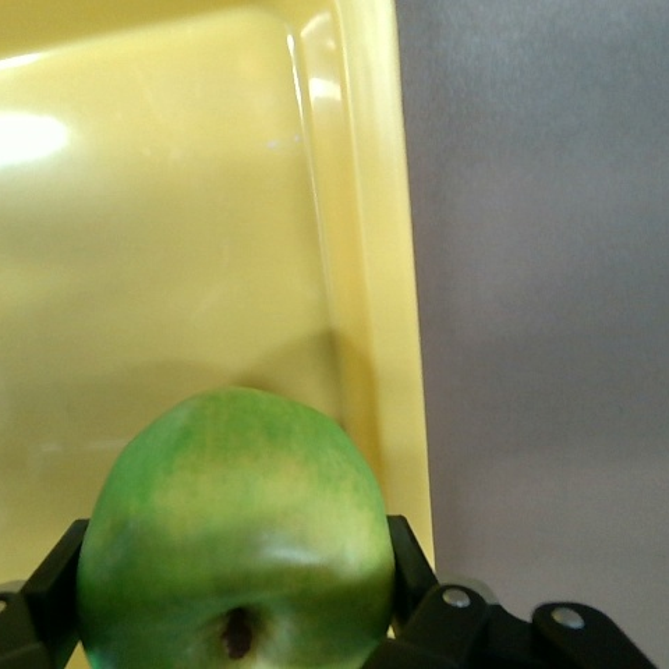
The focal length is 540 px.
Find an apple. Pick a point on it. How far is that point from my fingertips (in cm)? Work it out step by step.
Where the fingertips would meet: pixel (240, 533), depth ≈ 16.4 cm
Apple: pixel (234, 545), depth ≈ 10.7 cm
Ahead = object depth - fingertip depth = 10.7 - 16.4 = -5.7 cm
Right of the fingertips ≈ 0.3 cm
Down from the fingertips ≈ -1.8 cm
Distance = √(ahead² + right² + down²) = √((-5.7)² + 0.3² + (-1.8)²) = 6.0 cm
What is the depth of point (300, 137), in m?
0.158
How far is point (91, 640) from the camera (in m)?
0.113
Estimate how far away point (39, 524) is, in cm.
22.1
